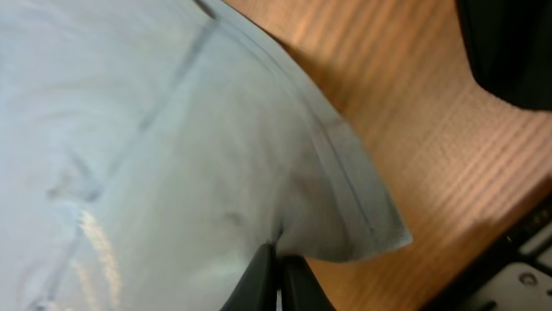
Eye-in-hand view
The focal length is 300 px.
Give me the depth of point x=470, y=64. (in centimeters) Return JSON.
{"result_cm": 18.1}
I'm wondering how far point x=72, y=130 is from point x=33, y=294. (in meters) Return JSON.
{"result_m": 0.243}
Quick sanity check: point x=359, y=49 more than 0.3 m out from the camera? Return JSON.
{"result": false}
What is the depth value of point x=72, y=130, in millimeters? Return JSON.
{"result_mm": 258}
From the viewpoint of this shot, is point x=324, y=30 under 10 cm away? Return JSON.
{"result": false}
